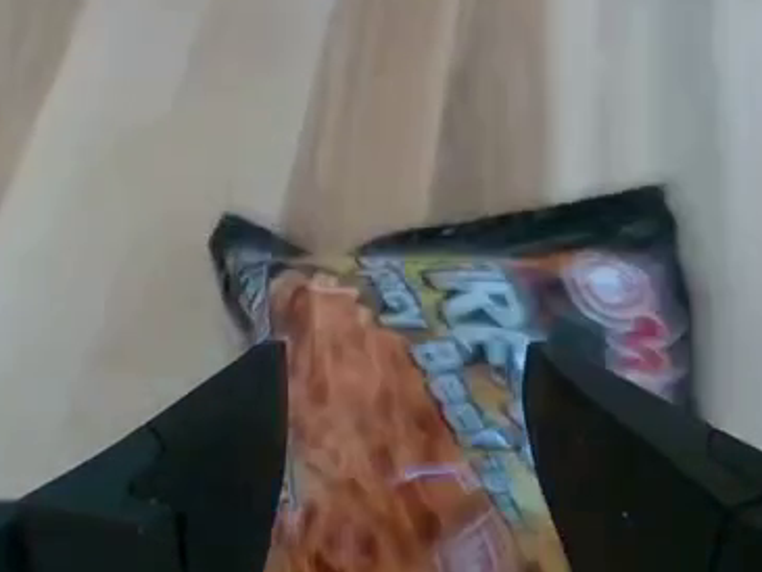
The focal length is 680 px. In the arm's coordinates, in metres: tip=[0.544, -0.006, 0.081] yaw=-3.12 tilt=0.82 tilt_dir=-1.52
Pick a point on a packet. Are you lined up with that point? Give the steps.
Packet: pixel (414, 533)
Going straight down, the gripper lands at: (400, 443)
Error right in the image ≈ 0.003 m
Error up in the image ≈ -0.020 m
Image right, in the arm's axes = (cos(yaw), sin(yaw)) = (cos(-3.12), sin(-3.12)) = (-1.000, -0.022)
Image up, in the arm's axes = (-sin(yaw), cos(yaw)) = (0.022, -1.000)
Move = error right * image right + error up * image up = 0.003 * (-1.000, -0.022) + (-0.020) * (0.022, -1.000) = (-0.003, 0.020) m
Goal = tip + move = (0.544, -0.006) + (-0.003, 0.020) = (0.541, 0.014) m
Length of the move = sqrt((-0.003)^2 + 0.020^2) = 0.02022 m
Lined up (within 0.02 m)? 0.02022 >= 0.02, so no
